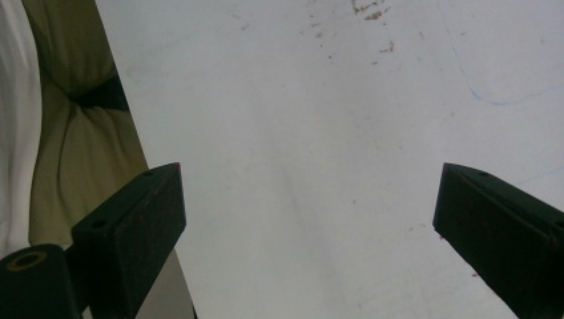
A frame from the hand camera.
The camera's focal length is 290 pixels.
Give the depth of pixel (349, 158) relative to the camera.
26.1 cm

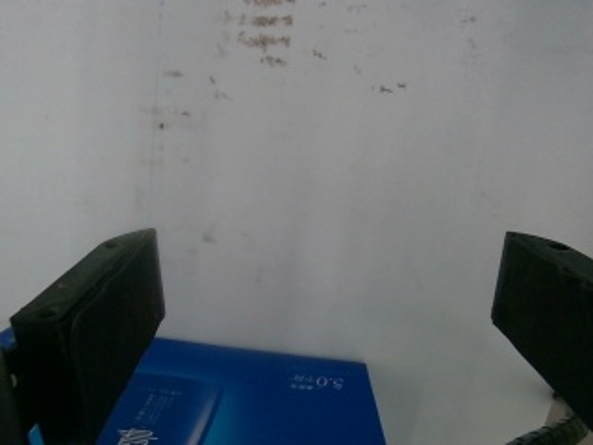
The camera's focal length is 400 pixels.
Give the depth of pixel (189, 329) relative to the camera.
27.7 cm

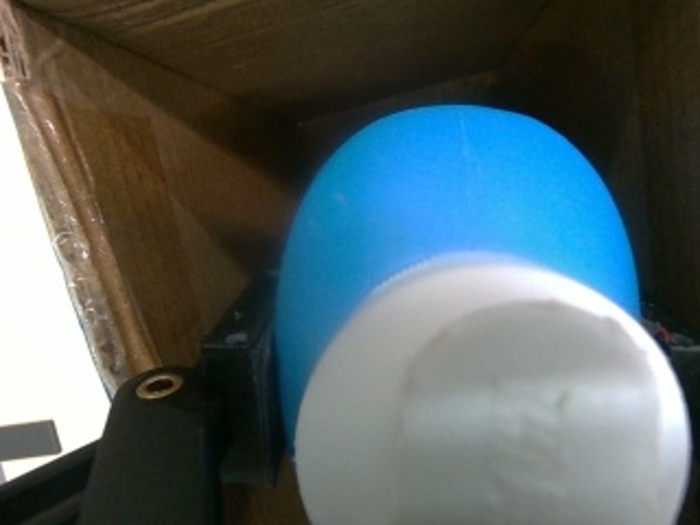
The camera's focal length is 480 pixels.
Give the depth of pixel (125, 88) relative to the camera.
8.7 cm

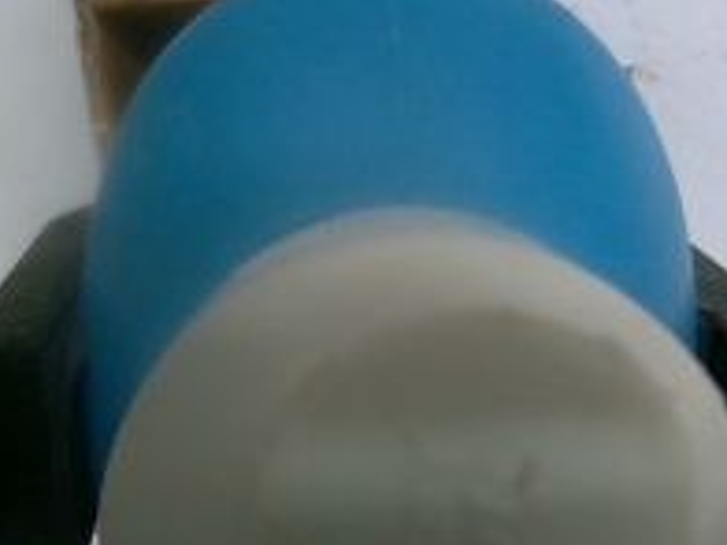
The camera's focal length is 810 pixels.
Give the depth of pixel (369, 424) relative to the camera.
5.3 cm

